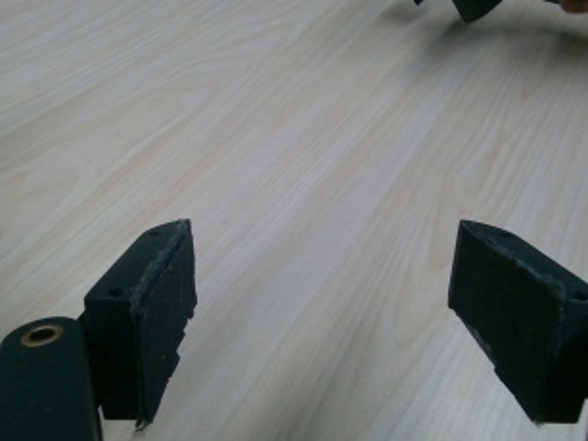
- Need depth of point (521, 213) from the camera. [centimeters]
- ~20.7 cm
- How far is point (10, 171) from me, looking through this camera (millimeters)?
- ~204 mm
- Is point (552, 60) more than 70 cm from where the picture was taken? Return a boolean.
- false
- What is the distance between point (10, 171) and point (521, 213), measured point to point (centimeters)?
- ~25.6 cm
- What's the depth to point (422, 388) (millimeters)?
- ~152 mm
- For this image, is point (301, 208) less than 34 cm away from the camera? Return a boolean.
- true
